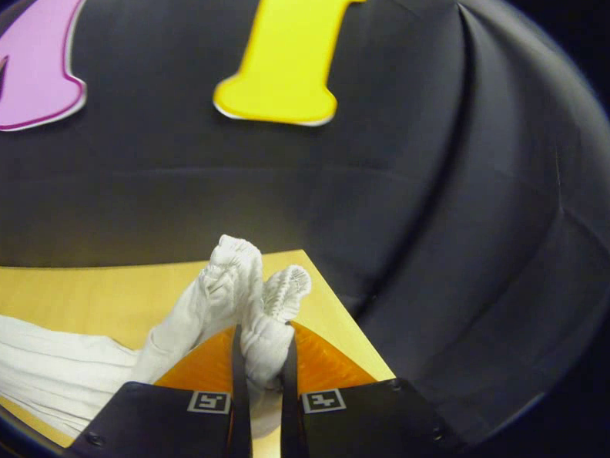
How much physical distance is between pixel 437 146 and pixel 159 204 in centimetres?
57.4

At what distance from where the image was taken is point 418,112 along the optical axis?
385mm

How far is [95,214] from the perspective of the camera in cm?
26.4

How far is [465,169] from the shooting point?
0.47m

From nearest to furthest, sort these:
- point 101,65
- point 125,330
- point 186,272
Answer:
point 101,65 → point 125,330 → point 186,272

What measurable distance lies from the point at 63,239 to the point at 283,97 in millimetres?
423

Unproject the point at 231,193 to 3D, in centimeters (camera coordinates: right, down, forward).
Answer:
(-10.9, -6.0, 35.3)

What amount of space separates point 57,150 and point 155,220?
0.20 meters

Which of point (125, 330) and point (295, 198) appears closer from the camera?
point (125, 330)

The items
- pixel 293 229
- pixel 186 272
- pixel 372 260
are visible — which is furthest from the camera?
pixel 372 260

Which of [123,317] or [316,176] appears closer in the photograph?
[123,317]

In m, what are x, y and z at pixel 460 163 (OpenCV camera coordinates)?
(0.372, -0.162, 0.476)

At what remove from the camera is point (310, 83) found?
10.59 inches

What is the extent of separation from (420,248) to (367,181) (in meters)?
0.23

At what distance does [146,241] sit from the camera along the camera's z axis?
1.128 ft

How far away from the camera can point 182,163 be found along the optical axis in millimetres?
280

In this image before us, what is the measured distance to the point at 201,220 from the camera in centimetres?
36.6

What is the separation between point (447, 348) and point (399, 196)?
45.2 cm

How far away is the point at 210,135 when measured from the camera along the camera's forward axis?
0.885ft

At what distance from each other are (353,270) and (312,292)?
0.739 ft

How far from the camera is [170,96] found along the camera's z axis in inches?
8.21

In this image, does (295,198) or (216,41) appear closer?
(216,41)

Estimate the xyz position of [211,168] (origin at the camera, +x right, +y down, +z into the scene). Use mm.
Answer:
(-125, -93, 306)
